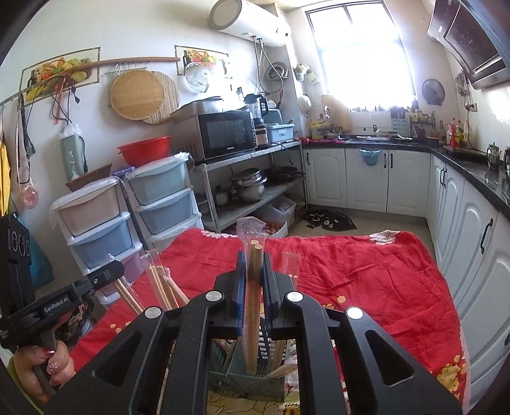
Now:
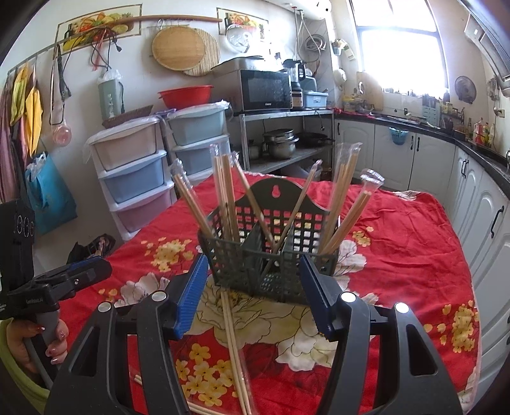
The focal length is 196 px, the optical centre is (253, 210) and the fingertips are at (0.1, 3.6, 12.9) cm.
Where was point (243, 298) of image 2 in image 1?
[208, 394]
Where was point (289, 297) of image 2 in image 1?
[250, 393]
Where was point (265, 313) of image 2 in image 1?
[228, 409]
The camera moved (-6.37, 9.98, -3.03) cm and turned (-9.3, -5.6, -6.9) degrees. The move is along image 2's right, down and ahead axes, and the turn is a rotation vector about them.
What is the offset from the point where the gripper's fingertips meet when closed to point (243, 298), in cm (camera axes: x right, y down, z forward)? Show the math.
Same point in image 1: (208, 394)
Lens distortion: too large to triangulate
Depth ≈ 26.5 cm
Right of the camera ≈ -1.4 cm
Down from the camera ≈ 12.9 cm
From the fingertips = (right, down, depth) - fingertips = (-1.4, 12.9, 26.5) - (0.1, 3.6, 12.9) = (-1.5, 9.3, 13.6) cm
Between the fingers? no
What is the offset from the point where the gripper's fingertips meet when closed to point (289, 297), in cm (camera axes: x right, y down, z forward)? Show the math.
Same point in image 1: (250, 393)
Lens distortion: too large to triangulate
Depth ≈ 25.4 cm
Right of the camera ≈ 5.1 cm
Down from the camera ≈ 12.3 cm
From the fingertips = (right, down, depth) - fingertips = (5.1, 12.3, 25.4) - (0.1, 3.6, 12.9) = (5.0, 8.7, 12.5) cm
Between the fingers? no
